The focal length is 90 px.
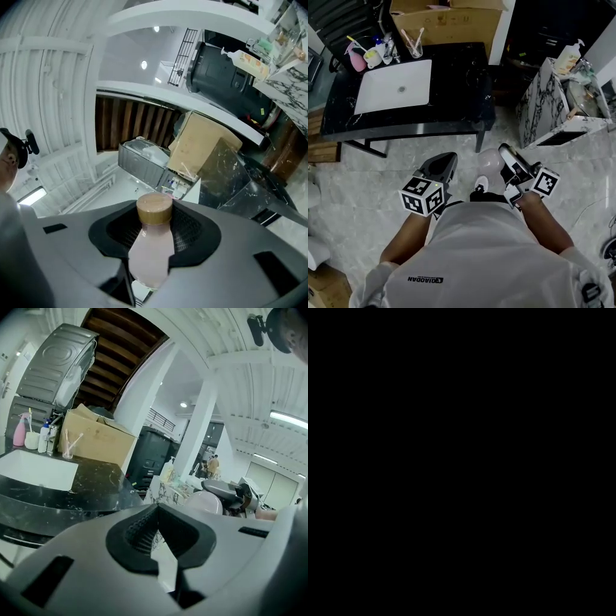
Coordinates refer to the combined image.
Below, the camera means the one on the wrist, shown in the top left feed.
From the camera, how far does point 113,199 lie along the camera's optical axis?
2.523 metres

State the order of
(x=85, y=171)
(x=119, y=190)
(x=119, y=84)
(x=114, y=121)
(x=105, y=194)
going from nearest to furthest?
(x=119, y=84) → (x=114, y=121) → (x=85, y=171) → (x=105, y=194) → (x=119, y=190)

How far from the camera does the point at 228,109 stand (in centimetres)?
83.2

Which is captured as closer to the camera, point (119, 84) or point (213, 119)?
point (213, 119)

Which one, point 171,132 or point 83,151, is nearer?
point 83,151

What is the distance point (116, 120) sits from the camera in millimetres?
1822

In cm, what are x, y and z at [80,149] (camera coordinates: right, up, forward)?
(-145.3, 10.2, 154.2)

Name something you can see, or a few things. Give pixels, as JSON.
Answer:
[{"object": "bottle", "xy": [151, 241]}]

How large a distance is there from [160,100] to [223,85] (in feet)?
6.971

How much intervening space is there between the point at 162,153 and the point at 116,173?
215.8 cm

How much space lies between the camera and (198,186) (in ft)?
1.922

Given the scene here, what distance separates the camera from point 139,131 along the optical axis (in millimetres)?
2269

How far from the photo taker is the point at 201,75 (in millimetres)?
664

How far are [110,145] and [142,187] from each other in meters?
1.842

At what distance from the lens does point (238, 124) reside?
1.970 ft

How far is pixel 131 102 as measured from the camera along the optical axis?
1753 mm

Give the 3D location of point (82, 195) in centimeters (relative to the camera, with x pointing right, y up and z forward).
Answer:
(-214.2, -120.9, 219.7)

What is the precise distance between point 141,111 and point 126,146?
1.016m
